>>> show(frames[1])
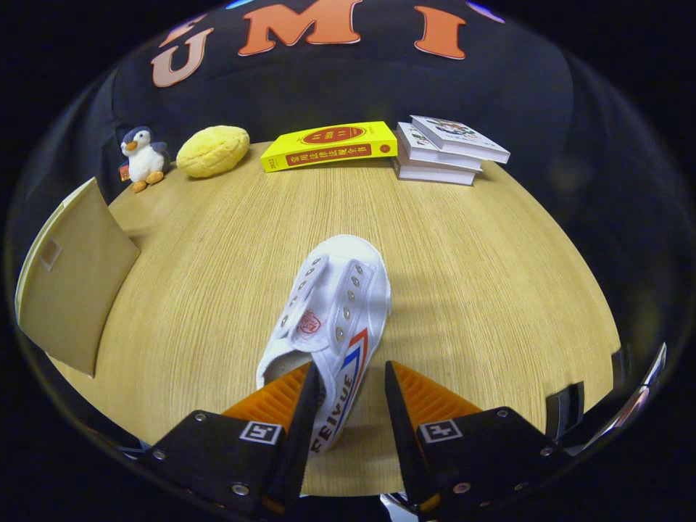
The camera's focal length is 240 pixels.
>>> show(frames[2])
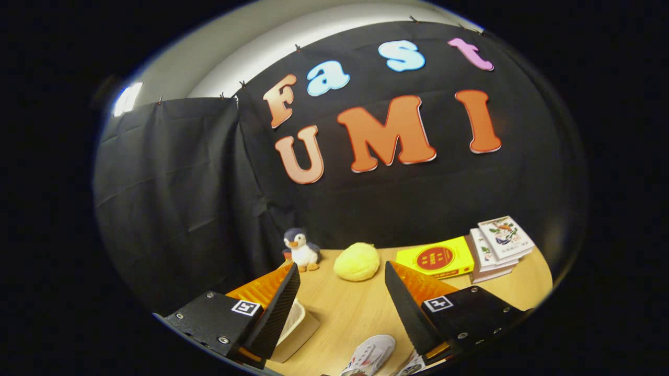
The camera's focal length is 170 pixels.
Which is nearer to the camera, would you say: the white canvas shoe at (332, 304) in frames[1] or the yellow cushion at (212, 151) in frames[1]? white canvas shoe
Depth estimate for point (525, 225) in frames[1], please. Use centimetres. 32.6
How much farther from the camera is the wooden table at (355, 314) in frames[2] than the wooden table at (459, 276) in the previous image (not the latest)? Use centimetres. 12.7
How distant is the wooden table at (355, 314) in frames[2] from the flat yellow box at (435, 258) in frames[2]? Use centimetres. 31.7
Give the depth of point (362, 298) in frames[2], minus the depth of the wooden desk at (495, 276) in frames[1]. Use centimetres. 18.9
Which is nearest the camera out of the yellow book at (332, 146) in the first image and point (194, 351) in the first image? point (194, 351) in the first image
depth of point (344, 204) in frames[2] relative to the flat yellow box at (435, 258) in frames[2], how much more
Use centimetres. 37.5
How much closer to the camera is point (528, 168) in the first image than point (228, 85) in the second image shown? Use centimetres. 43.6
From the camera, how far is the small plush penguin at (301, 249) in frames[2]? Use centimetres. 67.4
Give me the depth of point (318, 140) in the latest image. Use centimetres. 78.1
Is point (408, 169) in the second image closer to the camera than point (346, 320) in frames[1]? No.
